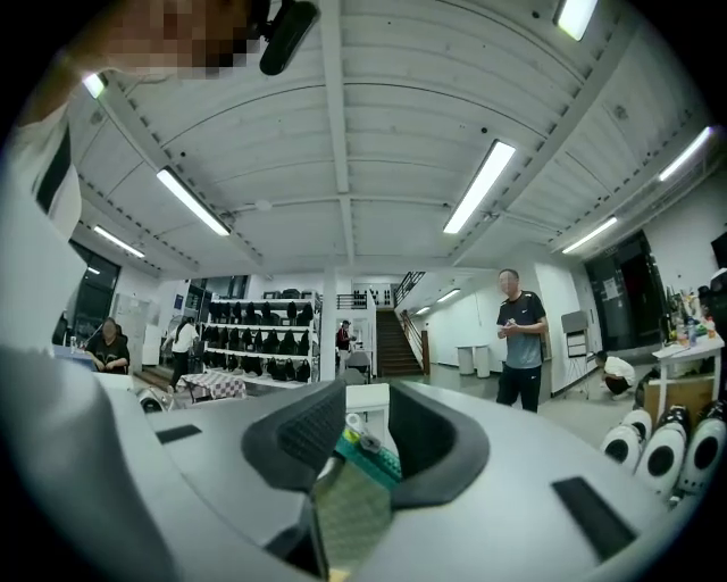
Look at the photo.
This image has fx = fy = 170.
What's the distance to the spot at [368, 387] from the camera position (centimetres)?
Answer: 163
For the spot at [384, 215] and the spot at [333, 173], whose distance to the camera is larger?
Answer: spot at [384, 215]
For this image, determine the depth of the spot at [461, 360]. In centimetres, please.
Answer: 421
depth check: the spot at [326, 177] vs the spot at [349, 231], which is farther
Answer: spot at [349, 231]
